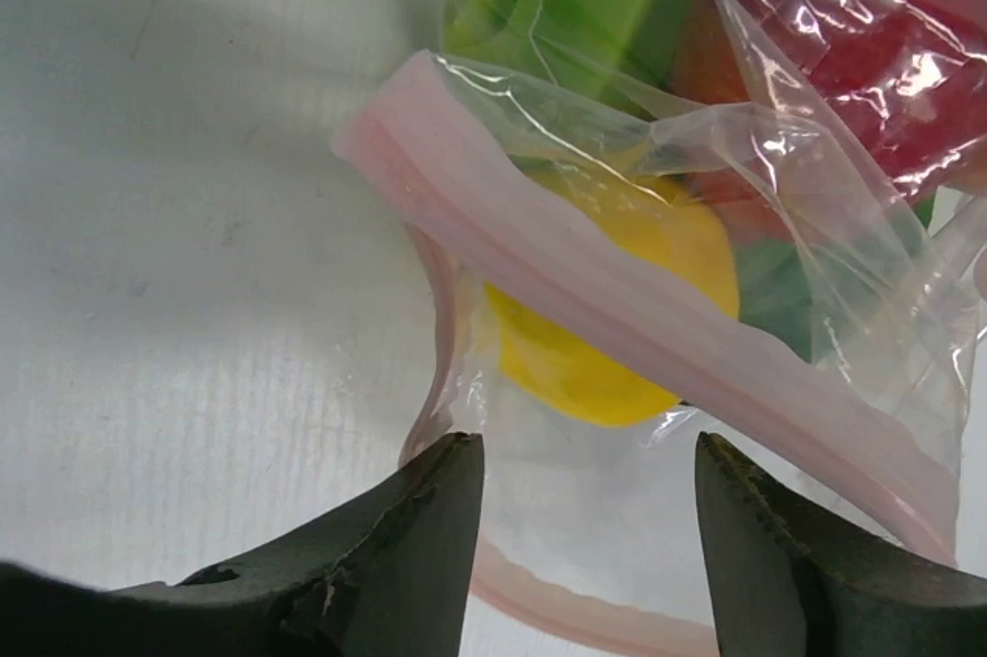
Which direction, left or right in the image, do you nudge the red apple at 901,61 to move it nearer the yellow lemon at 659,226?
Left.
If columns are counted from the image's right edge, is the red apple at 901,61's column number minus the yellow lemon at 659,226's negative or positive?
Negative.
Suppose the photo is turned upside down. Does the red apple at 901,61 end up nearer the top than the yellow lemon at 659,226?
No.
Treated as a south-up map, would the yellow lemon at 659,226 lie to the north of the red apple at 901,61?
Yes.
